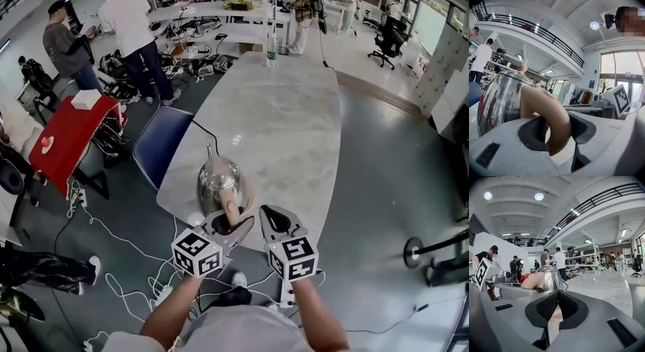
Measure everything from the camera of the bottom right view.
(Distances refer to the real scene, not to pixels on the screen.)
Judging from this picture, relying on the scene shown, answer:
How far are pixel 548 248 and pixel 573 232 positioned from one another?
273.8 centimetres

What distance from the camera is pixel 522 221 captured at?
4140 mm

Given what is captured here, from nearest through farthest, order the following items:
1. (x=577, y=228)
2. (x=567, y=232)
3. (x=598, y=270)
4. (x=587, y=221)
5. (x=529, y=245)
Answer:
(x=598, y=270) < (x=587, y=221) < (x=577, y=228) < (x=567, y=232) < (x=529, y=245)

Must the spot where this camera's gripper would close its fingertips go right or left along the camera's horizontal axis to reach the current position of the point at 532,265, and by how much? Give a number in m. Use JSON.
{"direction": "left", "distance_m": 2.542}

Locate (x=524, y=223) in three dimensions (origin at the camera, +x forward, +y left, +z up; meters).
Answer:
(4.537, 3.796, 4.744)

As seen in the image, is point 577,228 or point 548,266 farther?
point 577,228

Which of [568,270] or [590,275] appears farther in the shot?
[568,270]

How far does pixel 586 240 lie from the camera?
2.989 metres

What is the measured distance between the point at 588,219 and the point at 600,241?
366.7cm

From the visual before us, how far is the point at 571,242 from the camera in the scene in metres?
4.342

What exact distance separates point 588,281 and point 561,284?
22.08 inches

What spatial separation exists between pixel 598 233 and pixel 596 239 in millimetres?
1107

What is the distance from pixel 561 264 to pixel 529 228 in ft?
22.988

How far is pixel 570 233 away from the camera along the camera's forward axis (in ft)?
7.794

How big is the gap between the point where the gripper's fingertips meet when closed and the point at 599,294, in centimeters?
44.0

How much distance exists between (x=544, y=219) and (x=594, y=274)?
21.135 ft

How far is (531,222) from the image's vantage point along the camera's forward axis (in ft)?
15.783

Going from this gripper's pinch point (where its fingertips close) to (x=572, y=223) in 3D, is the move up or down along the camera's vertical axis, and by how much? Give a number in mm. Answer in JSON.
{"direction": "up", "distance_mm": 1915}

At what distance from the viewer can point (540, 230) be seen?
563.3 centimetres

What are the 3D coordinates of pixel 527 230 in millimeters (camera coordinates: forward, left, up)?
(5956, 4106, 4625)

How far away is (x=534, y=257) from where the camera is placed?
5.246 m

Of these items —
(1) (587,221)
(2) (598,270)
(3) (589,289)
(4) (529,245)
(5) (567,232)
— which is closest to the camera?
(3) (589,289)

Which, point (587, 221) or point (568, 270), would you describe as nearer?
point (587, 221)

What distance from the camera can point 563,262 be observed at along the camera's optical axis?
2006mm

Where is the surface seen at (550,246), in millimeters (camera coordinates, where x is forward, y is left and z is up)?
(4023, 485, 1452)

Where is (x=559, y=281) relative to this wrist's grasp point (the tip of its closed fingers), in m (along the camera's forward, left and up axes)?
(0.097, -0.016, -0.020)

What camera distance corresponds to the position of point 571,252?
265.3 centimetres
